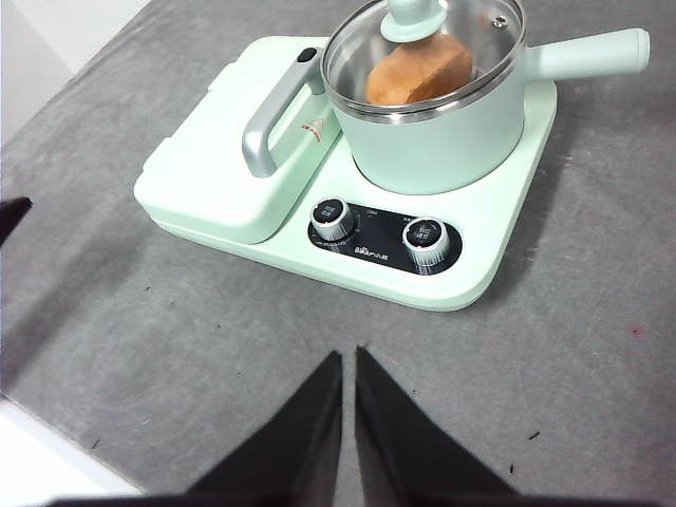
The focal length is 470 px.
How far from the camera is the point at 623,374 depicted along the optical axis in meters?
0.329

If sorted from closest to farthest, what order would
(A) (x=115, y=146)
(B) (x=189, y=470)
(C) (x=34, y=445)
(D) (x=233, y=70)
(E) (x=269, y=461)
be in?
(E) (x=269, y=461) → (B) (x=189, y=470) → (C) (x=34, y=445) → (D) (x=233, y=70) → (A) (x=115, y=146)

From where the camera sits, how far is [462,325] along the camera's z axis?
0.383 m

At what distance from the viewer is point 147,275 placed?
52.0cm

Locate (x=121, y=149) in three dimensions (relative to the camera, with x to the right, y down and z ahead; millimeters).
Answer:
(-317, -145, 676)

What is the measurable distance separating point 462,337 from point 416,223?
0.324 feet

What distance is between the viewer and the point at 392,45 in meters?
0.391

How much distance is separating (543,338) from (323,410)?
31.1 centimetres

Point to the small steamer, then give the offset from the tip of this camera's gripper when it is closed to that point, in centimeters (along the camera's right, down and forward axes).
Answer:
(438, 132), offset (6.5, -11.5, 21.9)

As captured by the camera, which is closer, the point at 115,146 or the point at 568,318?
the point at 568,318

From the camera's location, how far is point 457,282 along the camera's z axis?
34.5cm

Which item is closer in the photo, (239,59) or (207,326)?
(207,326)

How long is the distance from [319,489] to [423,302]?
27.5cm

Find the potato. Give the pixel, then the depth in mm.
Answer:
[420, 70], 361 mm

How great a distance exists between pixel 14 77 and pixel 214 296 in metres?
1.345

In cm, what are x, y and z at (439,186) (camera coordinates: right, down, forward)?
(7.6, -5.3, 38.8)

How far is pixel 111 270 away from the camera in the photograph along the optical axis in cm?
53.9

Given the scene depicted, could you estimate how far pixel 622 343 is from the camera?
1.119 feet

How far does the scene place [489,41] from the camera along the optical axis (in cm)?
34.8

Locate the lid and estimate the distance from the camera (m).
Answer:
(423, 48), 0.364 m
